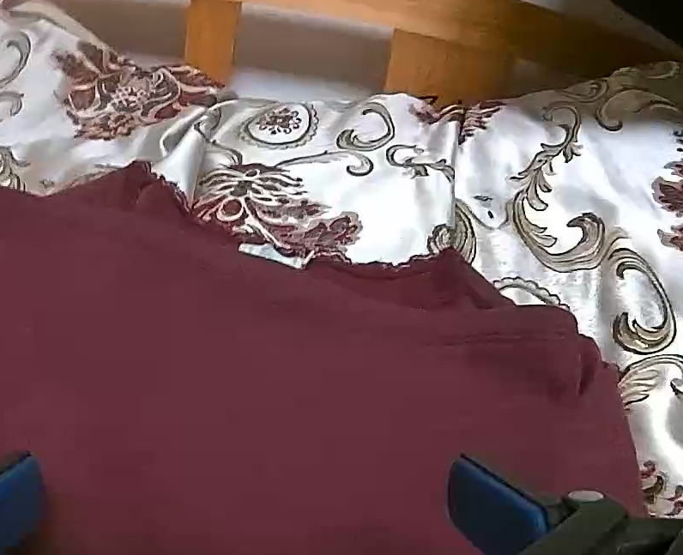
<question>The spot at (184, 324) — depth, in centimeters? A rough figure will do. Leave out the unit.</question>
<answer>30</answer>
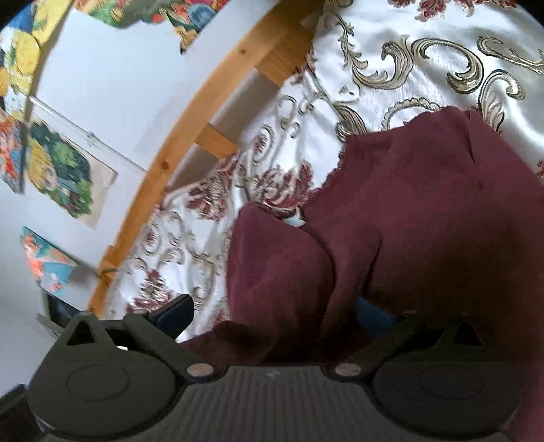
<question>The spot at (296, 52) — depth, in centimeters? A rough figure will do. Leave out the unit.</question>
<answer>35</answer>
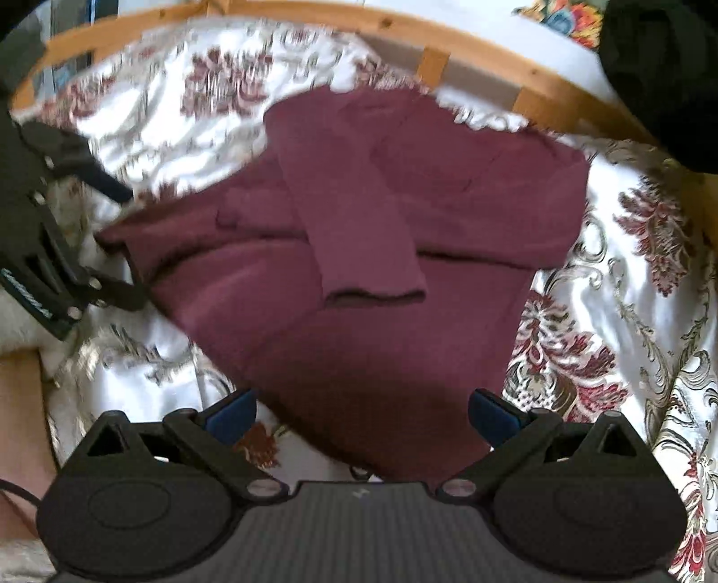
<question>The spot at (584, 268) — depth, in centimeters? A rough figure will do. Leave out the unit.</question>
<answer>30</answer>
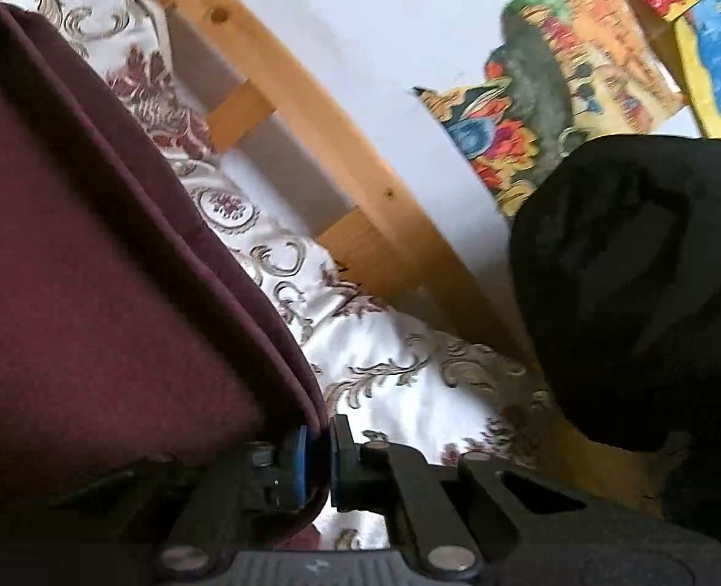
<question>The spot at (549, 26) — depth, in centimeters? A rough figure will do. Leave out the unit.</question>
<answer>49</answer>
